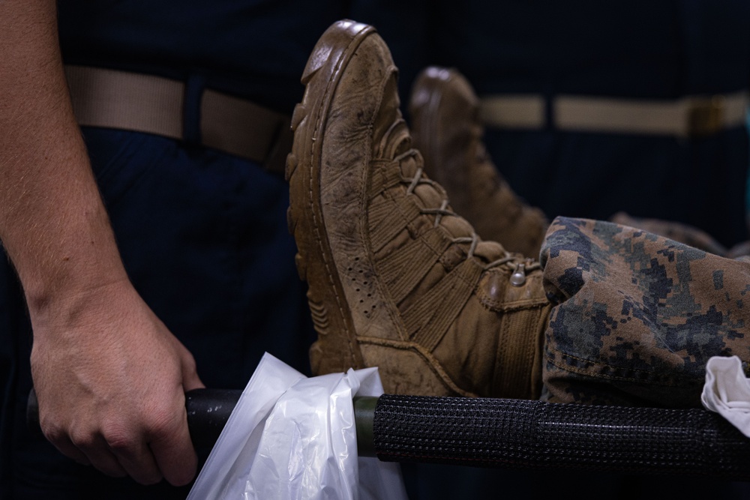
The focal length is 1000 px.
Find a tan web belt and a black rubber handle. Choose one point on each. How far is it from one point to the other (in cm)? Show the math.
Tan web belt: at (169, 112), depth ~ 87.0 cm
Black rubber handle: at (196, 407), depth ~ 75.6 cm
Gap in the image plane ~ 24.2 cm
Depth gap = 87.0 - 75.6 = 11.4 cm
Total distance = sqrt(gap in the image plane**2 + depth gap**2) = sqrt(24.2**2 + 11.4**2) = 26.8 cm
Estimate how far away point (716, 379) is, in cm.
67.9
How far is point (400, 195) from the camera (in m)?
0.819
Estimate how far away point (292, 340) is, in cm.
96.2
